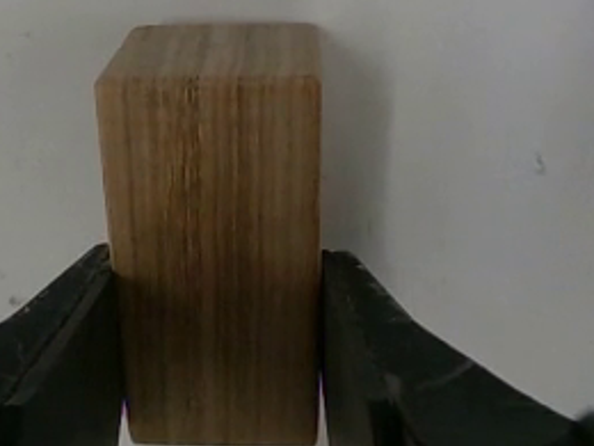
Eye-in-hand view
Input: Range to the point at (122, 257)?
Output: Somewhere near 12.4 cm.
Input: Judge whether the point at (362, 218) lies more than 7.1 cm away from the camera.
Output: Yes.
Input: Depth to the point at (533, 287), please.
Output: I'd say 14.9 cm.
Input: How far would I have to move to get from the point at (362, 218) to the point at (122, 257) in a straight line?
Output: Estimated: 4.4 cm.
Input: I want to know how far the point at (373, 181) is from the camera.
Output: Roughly 14.7 cm from the viewpoint.
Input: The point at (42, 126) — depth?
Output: Depth: 15.6 cm.
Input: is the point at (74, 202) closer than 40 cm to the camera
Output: Yes.
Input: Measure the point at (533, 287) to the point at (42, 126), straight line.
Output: ~8.8 cm
